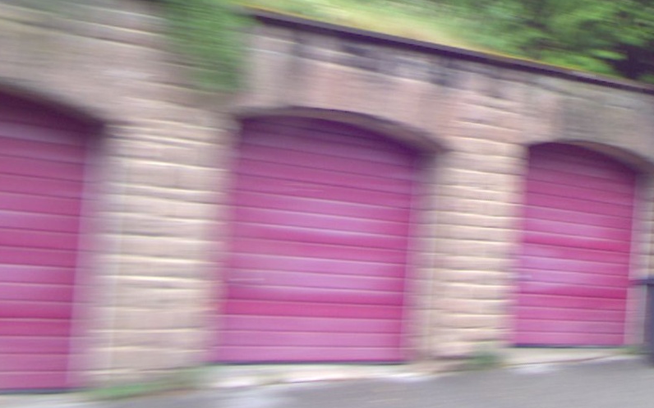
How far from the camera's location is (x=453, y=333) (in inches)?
306

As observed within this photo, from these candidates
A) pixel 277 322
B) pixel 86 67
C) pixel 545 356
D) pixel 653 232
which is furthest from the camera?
pixel 653 232

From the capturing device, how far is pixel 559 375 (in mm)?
7248

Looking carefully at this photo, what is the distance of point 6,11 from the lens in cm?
602

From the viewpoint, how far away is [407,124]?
7.62 metres

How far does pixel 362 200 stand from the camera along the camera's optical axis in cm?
781

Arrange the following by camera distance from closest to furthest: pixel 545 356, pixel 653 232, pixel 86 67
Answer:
pixel 86 67 → pixel 545 356 → pixel 653 232

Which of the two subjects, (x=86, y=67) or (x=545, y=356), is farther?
(x=545, y=356)

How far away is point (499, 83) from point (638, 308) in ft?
9.18

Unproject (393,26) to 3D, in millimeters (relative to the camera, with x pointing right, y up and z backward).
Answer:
(618, 1550, -7376)

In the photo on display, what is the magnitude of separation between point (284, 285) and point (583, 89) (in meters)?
3.81

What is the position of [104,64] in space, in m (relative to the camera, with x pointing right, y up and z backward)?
(-1.68, 1.02, -6.36)

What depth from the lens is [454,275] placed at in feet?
25.6

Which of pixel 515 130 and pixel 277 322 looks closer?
pixel 277 322

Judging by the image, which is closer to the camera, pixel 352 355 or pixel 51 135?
pixel 51 135

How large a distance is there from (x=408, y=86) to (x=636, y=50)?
10.4ft

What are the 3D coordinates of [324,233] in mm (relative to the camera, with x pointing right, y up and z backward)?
(-13, -271, -7647)

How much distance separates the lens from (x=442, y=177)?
25.6 ft

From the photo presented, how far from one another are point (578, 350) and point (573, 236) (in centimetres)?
129

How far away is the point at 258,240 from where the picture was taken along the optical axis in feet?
24.2

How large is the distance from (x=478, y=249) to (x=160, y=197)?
3.19 metres

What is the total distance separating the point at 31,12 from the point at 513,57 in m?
4.47

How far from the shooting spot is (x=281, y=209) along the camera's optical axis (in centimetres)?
744
